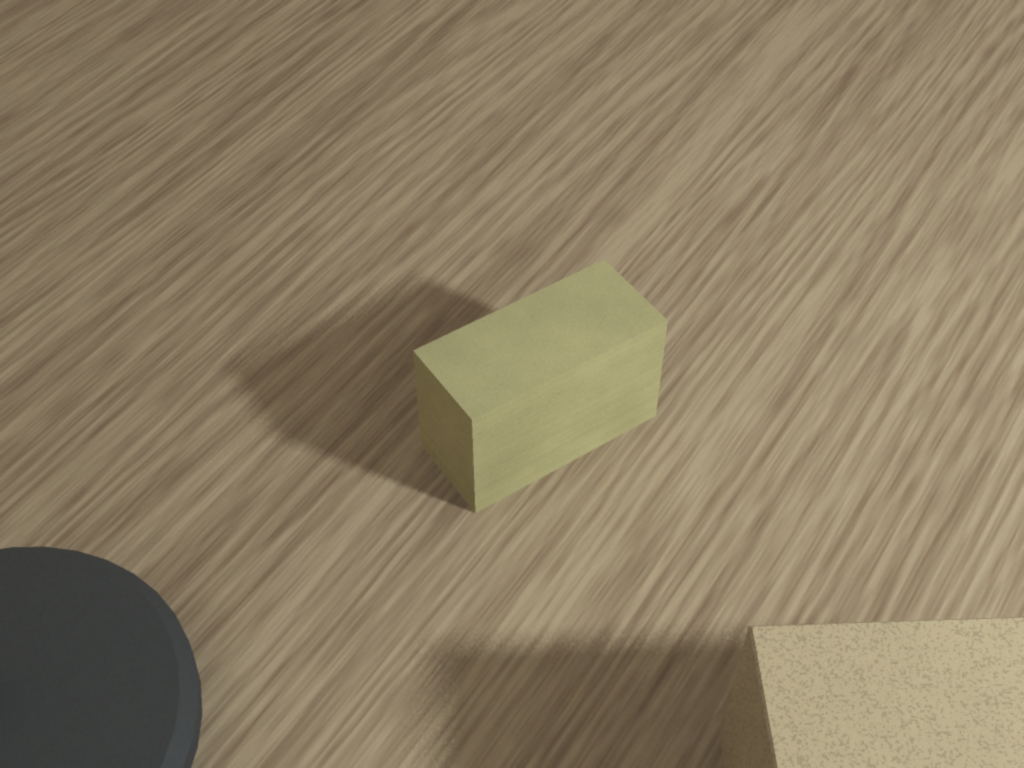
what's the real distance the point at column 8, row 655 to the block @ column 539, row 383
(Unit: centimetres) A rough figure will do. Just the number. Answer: 20
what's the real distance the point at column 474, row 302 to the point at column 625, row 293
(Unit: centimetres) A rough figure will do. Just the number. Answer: 10
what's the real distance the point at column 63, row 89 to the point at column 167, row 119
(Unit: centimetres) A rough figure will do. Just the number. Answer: 6
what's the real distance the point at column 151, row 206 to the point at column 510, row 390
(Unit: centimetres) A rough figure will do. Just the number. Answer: 24
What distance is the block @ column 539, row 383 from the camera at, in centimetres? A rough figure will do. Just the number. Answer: 47
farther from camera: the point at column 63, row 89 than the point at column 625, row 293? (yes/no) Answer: Yes.
